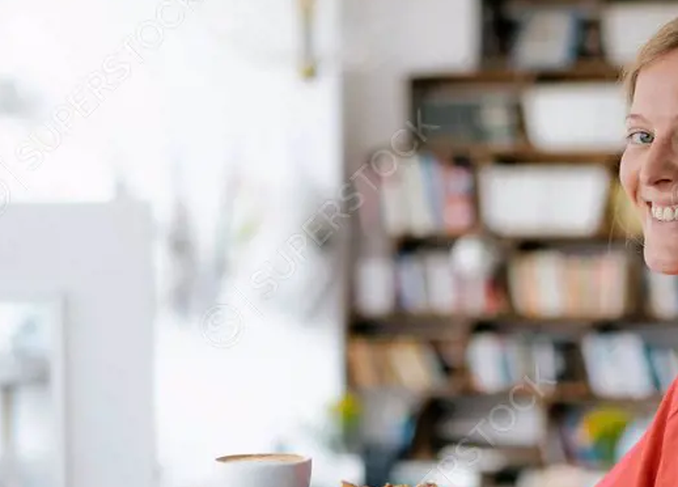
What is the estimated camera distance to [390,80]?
631 centimetres

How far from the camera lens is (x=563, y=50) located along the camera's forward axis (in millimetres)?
6002

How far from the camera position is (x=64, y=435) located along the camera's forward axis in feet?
8.03

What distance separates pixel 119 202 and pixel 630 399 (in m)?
3.89

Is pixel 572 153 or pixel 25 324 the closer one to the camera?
pixel 25 324

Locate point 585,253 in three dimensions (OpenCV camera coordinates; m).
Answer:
(0.96, 0.04, 6.22)

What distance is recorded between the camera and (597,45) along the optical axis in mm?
6018

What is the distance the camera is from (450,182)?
605 centimetres

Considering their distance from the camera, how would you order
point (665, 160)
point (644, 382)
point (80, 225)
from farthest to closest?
1. point (644, 382)
2. point (80, 225)
3. point (665, 160)

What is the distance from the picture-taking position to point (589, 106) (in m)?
5.87

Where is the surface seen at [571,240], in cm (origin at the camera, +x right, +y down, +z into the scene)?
(90, -1, 622)

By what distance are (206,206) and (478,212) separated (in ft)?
3.39

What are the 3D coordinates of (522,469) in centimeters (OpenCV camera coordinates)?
(71, 87, 615)

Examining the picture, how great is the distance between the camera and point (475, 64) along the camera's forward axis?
19.9 feet

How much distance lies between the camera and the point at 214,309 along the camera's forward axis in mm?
6094

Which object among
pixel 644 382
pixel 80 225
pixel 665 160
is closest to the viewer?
pixel 665 160

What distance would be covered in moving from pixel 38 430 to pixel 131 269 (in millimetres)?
302

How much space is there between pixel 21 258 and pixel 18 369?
18 centimetres

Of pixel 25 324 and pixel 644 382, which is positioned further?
pixel 644 382

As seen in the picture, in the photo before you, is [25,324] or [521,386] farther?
[521,386]

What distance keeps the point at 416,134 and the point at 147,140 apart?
40.5 inches

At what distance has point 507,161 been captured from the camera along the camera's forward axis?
6173 millimetres

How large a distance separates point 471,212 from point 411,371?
0.65m
